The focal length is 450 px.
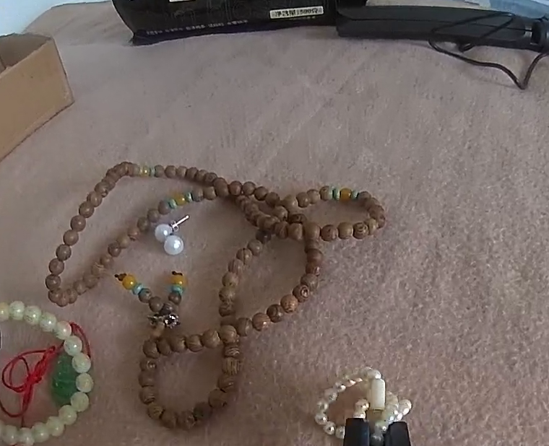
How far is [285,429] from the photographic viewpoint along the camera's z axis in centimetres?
13.6

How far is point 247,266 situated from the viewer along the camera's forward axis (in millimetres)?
187

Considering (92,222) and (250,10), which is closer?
(92,222)

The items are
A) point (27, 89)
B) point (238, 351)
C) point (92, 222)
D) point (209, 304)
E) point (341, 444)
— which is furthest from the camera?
point (27, 89)

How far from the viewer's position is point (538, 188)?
19.9 cm

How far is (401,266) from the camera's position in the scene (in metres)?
0.175

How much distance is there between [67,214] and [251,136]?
4.52 inches

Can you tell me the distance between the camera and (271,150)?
24.5cm

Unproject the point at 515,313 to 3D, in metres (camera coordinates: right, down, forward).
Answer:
(0.093, 0.033, 0.151)

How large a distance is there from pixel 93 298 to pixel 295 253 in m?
0.095

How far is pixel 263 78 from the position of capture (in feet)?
1.018

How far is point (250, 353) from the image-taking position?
158 millimetres

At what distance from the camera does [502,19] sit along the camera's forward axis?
31.4 cm

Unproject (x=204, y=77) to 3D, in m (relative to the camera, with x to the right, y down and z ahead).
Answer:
(-0.056, -0.112, 0.328)

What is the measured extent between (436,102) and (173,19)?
0.270 meters

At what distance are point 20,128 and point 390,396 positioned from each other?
1.119 ft

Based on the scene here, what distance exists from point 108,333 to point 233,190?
87mm

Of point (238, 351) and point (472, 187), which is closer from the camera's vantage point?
point (238, 351)

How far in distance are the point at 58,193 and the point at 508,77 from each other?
315 mm

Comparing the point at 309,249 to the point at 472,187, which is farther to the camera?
the point at 472,187

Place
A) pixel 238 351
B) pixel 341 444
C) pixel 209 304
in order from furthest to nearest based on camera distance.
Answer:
pixel 209 304, pixel 238 351, pixel 341 444

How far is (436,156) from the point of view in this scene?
0.736ft

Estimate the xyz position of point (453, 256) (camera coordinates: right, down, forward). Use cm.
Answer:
(7.4, 1.3, 17.5)
